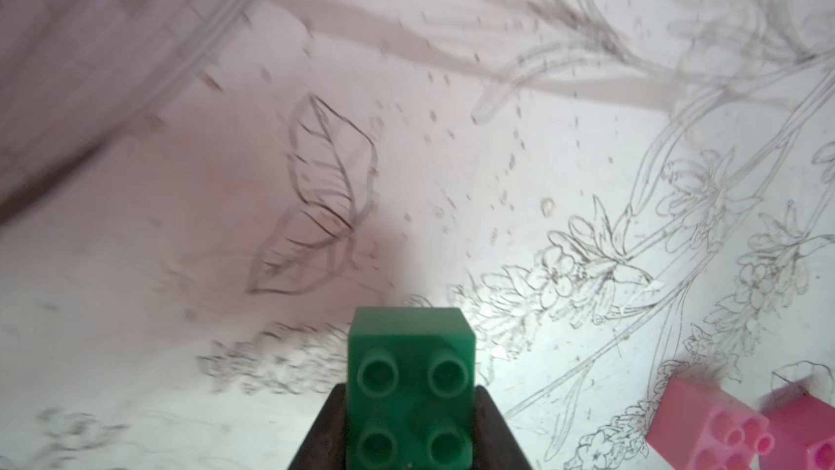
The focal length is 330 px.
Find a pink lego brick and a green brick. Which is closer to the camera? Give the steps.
Pink lego brick: pixel (709, 435), depth ≈ 13.6 cm
Green brick: pixel (411, 347), depth ≈ 8.2 cm
Comparison: 8.2 < 13.6
Closer: green brick
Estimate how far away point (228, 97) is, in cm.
10.4
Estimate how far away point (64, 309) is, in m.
0.105
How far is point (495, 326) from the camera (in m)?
0.132
